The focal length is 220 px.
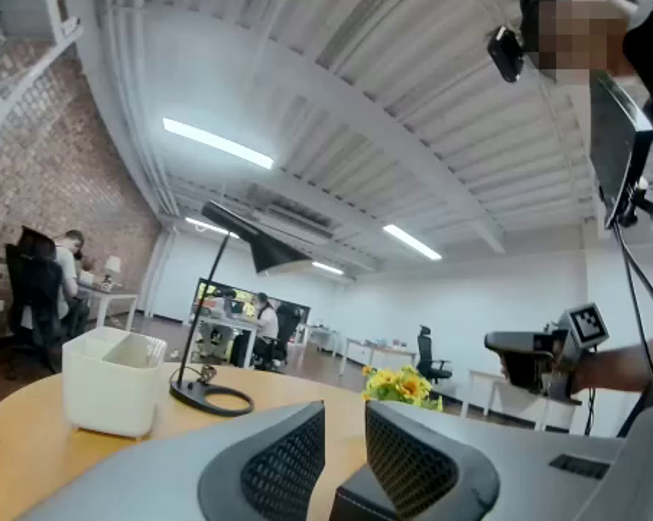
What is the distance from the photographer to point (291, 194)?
3473mm

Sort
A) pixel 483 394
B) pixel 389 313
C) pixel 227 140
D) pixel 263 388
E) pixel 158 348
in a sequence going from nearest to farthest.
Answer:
pixel 158 348 → pixel 263 388 → pixel 227 140 → pixel 483 394 → pixel 389 313

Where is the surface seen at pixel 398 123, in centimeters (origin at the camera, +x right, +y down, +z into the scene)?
(69.2, -142.1, 200.1)

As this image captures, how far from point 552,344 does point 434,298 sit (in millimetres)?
4613

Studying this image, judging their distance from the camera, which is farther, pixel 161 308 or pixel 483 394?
pixel 161 308

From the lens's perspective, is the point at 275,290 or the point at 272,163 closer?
the point at 272,163

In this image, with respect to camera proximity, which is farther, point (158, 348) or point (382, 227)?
point (382, 227)

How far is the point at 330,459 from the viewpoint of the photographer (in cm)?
30.4

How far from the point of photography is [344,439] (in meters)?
0.39

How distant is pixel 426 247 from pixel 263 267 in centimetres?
329.3

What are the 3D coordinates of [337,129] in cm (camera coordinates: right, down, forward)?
(9.8, -151.9, 236.4)

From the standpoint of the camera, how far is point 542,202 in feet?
6.87

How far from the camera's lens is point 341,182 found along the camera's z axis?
3.30m

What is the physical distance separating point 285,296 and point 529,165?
588.9 cm

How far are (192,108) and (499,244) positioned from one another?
484.6 cm

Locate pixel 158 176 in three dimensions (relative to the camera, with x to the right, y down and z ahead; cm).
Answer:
(-303.7, -155.8, 343.2)

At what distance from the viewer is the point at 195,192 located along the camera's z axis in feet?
14.11

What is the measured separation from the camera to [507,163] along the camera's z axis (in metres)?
1.92

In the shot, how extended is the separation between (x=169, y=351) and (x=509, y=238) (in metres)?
5.84

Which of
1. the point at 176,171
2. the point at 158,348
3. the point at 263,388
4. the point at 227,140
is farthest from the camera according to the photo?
the point at 176,171

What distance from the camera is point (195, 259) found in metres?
5.51

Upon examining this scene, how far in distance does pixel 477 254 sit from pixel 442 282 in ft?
3.09

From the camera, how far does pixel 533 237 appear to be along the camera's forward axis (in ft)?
8.87
